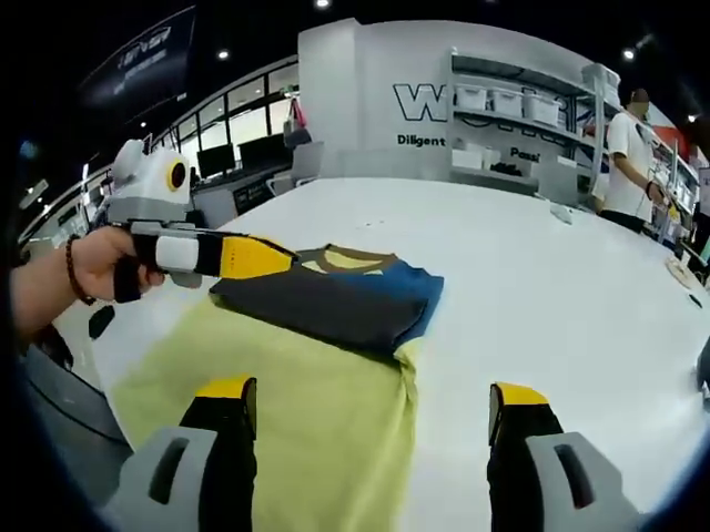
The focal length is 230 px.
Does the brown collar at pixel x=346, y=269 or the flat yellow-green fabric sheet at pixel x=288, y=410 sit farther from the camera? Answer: the brown collar
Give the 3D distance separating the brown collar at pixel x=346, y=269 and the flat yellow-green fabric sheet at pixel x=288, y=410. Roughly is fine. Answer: about 228 millimetres
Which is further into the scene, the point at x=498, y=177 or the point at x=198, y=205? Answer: the point at x=198, y=205
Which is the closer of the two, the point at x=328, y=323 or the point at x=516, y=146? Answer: the point at x=328, y=323
